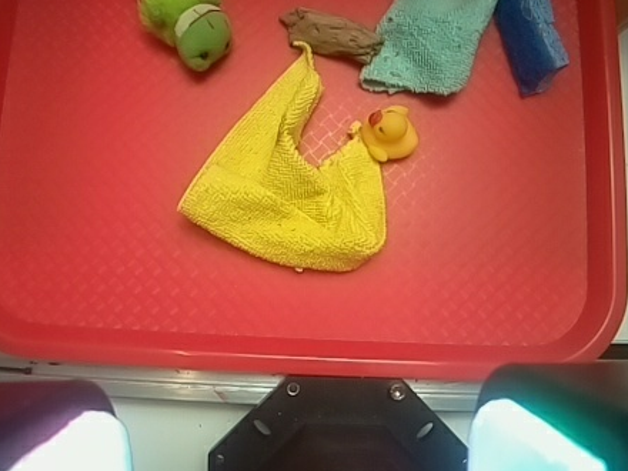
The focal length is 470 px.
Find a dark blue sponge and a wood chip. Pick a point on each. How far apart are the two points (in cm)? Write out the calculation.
Dark blue sponge: pixel (530, 27), depth ≈ 29.1 cm
Wood chip: pixel (331, 30), depth ≈ 30.1 cm
Difference across the image ≈ 12.7 cm
Depth difference = 30.1 - 29.1 = 1.0 cm
Straight-line distance = √(difference across the image² + depth difference²) = √(12.7² + 1.0²) = 12.7 cm
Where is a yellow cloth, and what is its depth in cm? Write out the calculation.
Location: (286, 187)
Edge pixels: (237, 124), (385, 238)
Apparent size = √((385 - 237)² + (238 - 124)²) = 187 px
True size ≈ 11.7 cm
Depth = focal length × true size / apparent size = 470 × 11.7 / 187 = 29.4 cm
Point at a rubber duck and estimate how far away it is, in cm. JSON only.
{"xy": [388, 134], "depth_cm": 29.1}
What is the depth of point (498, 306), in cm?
29.6
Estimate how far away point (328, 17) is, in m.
0.30
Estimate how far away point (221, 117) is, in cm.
30.8
